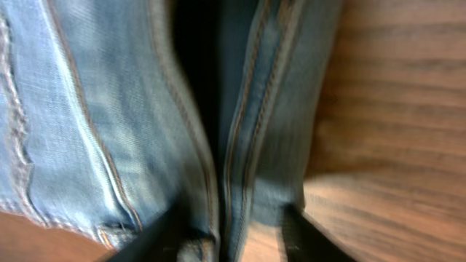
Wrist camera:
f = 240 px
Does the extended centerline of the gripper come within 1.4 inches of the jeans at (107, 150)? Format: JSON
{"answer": false}
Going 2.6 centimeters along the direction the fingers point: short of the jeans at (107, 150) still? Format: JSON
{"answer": true}
